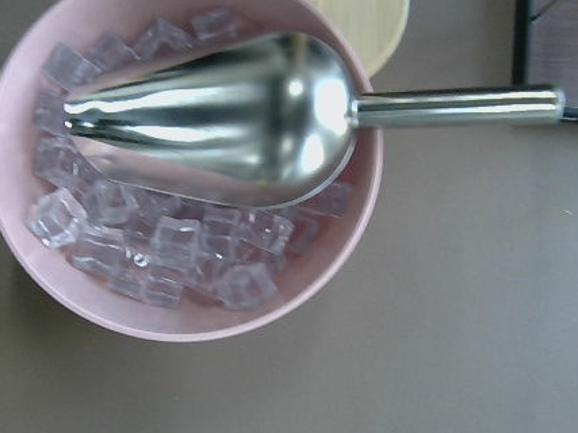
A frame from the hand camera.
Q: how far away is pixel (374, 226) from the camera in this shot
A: 42.0 cm
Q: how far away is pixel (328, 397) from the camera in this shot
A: 39.7 cm
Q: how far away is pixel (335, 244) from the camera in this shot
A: 33.1 cm
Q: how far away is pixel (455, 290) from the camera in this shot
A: 42.0 cm
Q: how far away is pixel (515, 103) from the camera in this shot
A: 30.5 cm
